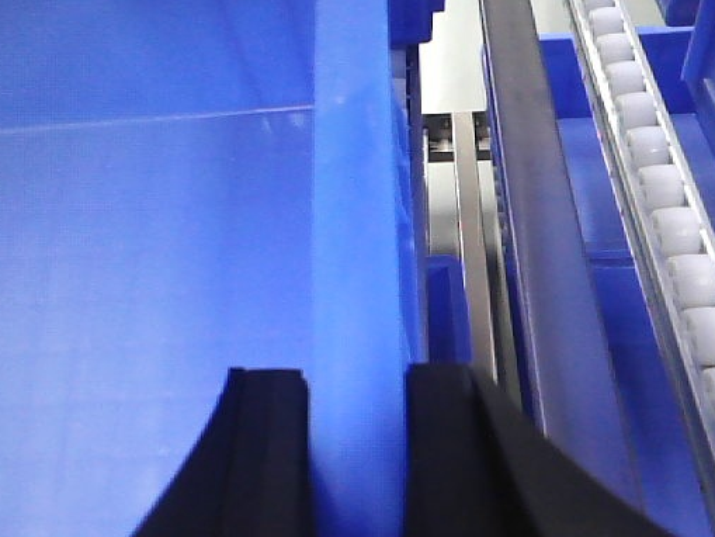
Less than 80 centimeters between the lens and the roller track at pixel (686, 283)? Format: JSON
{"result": true}

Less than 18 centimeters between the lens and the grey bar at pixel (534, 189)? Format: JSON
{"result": false}

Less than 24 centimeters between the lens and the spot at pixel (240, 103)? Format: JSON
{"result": false}

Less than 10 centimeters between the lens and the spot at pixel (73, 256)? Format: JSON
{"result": false}

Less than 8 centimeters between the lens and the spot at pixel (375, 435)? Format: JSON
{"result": false}

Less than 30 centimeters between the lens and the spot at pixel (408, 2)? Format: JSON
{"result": false}

